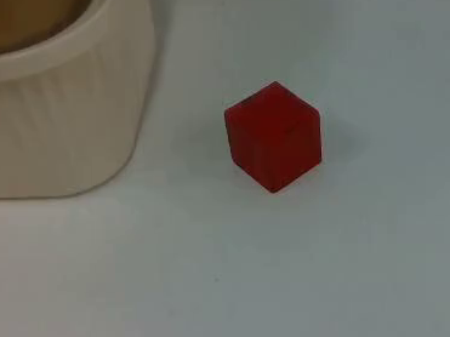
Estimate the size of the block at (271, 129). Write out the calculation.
Real span: about 6.8 cm
Endpoints: (250, 95), (300, 176)
Apparent span = sqrt((300 - 250)^2 + (176 - 95)^2) = 95 px
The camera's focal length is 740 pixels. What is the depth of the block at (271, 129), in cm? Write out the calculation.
Distance from the camera = focal length * real span / apparent span = 740 * 6.8 / 95 = 53.0 cm
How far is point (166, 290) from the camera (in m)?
0.481
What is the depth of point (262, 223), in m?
0.517
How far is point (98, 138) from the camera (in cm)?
51.6
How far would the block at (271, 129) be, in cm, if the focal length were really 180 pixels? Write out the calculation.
Distance from the camera = focal length * real span / apparent span = 180 * 6.8 / 95 = 12.9 cm
